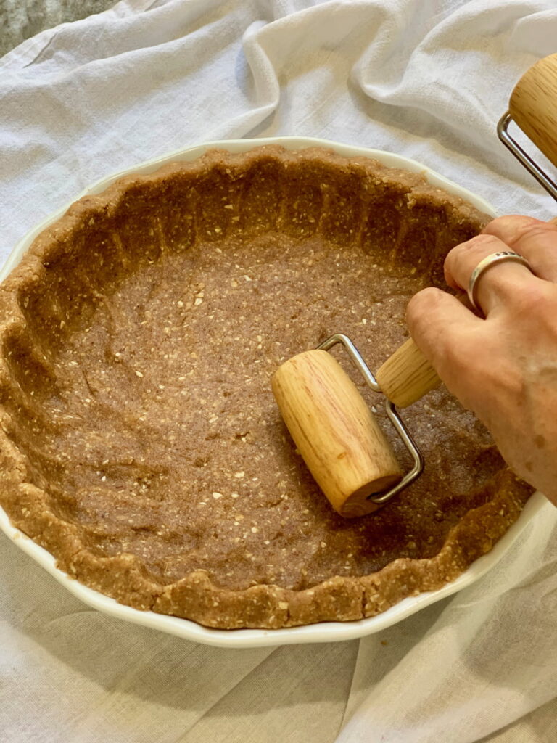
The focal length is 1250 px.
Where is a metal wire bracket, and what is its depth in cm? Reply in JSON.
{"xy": [390, 413], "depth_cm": 49.2}
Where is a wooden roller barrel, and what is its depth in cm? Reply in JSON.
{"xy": [334, 432], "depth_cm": 48.8}
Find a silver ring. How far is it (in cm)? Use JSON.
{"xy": [487, 265], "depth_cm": 42.6}
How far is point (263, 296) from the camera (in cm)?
56.1
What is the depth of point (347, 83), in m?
0.647
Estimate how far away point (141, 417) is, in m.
0.522
